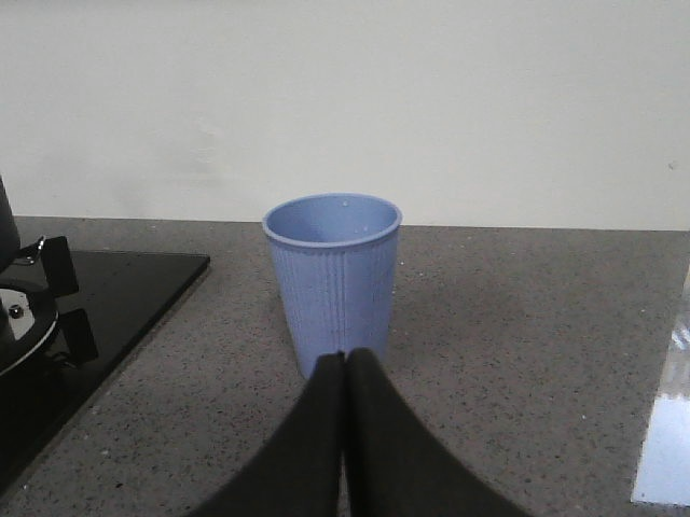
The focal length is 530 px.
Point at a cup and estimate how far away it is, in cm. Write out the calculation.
Position in the image: (332, 280)
Edges: (280, 293), (394, 264)
Apparent size = sqrt((394 - 280)^2 + (293 - 264)^2) = 118 px
Real size ≈ 6.8 cm
Distance = focal length * real size / apparent size = 530 * 6.8 / 118 = 30.5 cm
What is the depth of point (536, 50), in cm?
47.6
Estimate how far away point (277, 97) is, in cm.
53.2
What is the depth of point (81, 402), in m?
0.329
